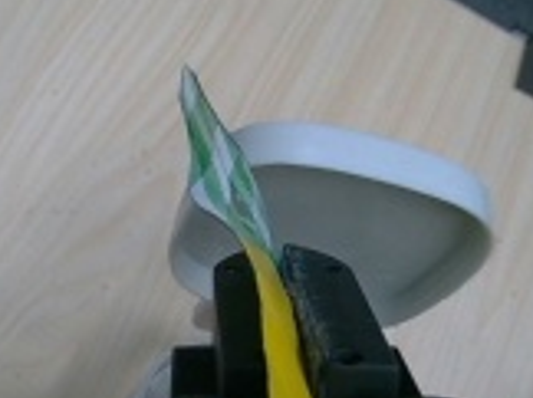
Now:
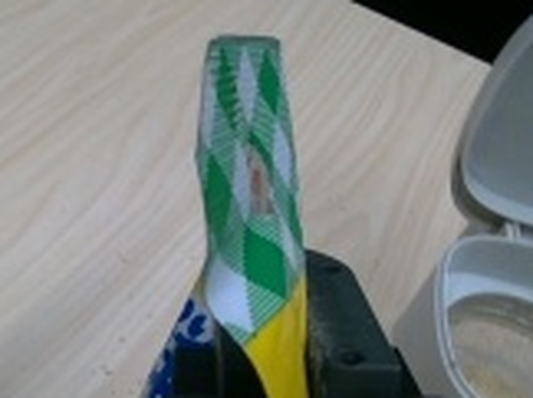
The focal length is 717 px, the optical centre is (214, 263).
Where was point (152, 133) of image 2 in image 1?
out of view
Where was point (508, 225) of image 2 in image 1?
hidden
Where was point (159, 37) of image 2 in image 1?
out of view
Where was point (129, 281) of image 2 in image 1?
out of view
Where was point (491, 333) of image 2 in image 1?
out of view
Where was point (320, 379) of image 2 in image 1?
on the gripper
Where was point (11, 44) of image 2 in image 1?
out of view
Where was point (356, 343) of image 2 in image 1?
on the gripper
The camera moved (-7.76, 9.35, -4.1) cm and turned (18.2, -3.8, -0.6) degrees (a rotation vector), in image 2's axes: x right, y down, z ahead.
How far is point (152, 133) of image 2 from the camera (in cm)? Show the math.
In image 1: out of view, so can't triangulate
Depth ≈ 39.6 cm
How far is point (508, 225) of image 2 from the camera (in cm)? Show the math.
In image 1: hidden, so can't triangulate
Depth ≈ 23.8 cm
